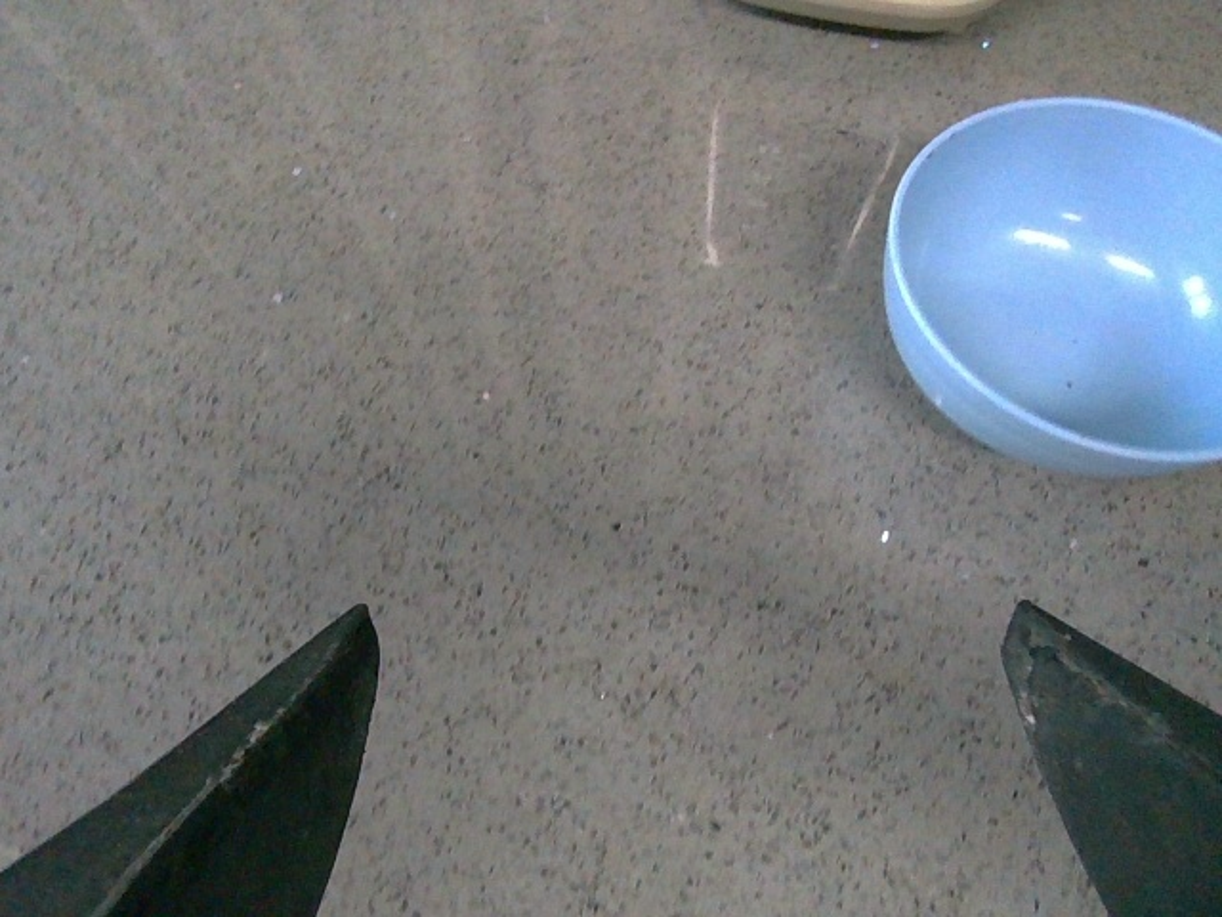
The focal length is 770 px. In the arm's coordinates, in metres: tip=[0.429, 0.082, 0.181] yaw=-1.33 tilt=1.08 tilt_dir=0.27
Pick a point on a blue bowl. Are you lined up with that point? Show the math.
Blue bowl: at (1070, 287)
Spot straight below the gripper: (654, 796)
Gap right in the image ~ 0.160 m
Gap up in the image ~ 0.177 m
Image right, in the arm's axes = (cos(yaw), sin(yaw)) = (cos(-1.33), sin(-1.33)) = (0.238, -0.971)
Image up, in the arm's axes = (-sin(yaw), cos(yaw)) = (0.971, 0.238)
Move = gap right * image right + gap up * image up = 0.160 * (0.238, -0.971) + 0.177 * (0.971, 0.238) = (0.210, -0.113) m
New position = tip + move = (0.429, 0.082) + (0.210, -0.113) = (0.639, -0.031) m
Length of the move = sqrt(0.210**2 + (-0.113)**2) = 0.238 m
Lined up (within 0.02 m)? 0.238 >= 0.02, so no
